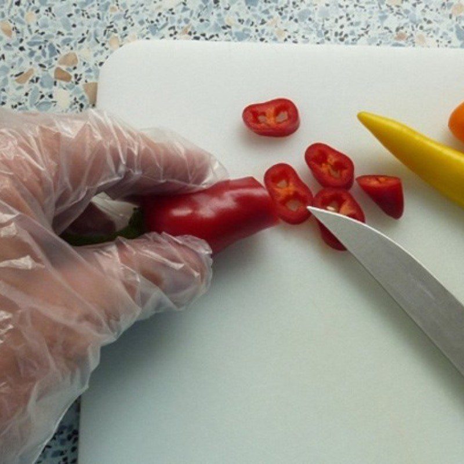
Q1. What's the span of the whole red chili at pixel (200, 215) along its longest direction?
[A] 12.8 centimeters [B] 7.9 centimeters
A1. B

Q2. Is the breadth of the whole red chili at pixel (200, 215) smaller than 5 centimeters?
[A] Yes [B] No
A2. A

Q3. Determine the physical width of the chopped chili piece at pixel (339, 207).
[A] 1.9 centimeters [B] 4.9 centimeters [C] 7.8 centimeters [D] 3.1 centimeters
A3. A

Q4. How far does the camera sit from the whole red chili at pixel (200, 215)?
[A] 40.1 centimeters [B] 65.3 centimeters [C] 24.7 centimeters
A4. A

